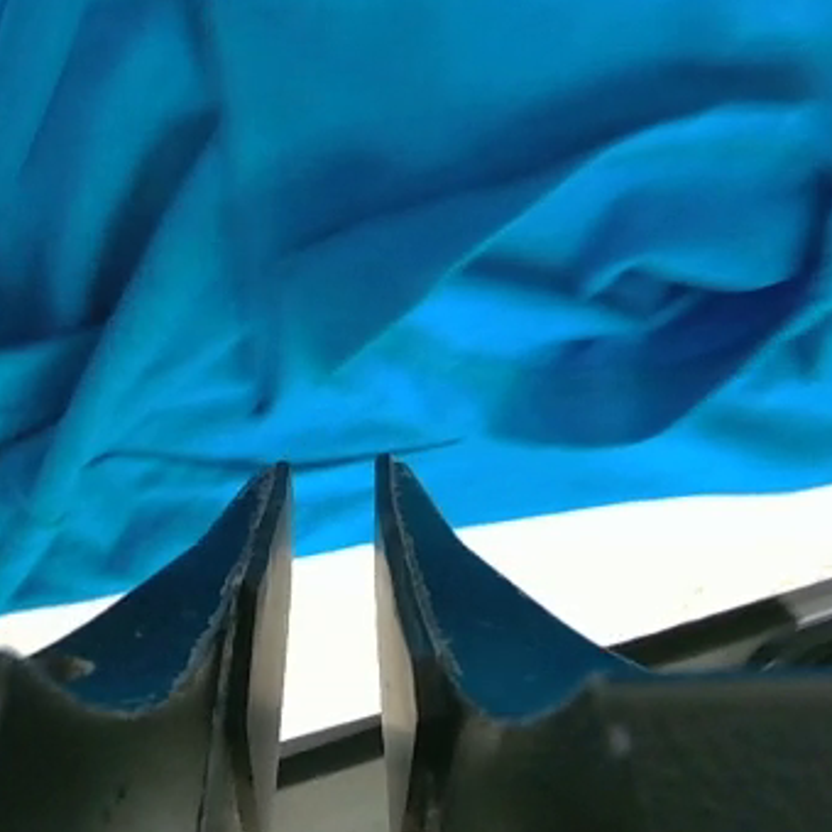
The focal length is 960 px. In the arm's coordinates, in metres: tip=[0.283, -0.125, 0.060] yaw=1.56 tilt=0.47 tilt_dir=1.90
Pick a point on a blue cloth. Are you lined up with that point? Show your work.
Blue cloth: at (551, 138)
Spot straight below the gripper: (235, 333)
Error right in the image ≈ 0.063 m
Error up in the image ≈ 0.027 m
Image right, in the arm's axes = (cos(yaw), sin(yaw)) = (cos(1.56), sin(1.56)) = (0.011, 1.000)
Image up, in the arm's axes = (-sin(yaw), cos(yaw)) = (-1.000, 0.011)
Move = error right × image right + error up × image up = 0.063 × (0.011, 1.000) + 0.027 × (-1.000, 0.011) = (-0.026, 0.063) m
New position = tip + move = (0.283, -0.125) + (-0.026, 0.063) = (0.257, -0.062) m
Length of the move = √((-0.026)² + 0.063²) = 0.068 m
Lined up (within 0.02 m)? 0.068 ≥ 0.02, so no
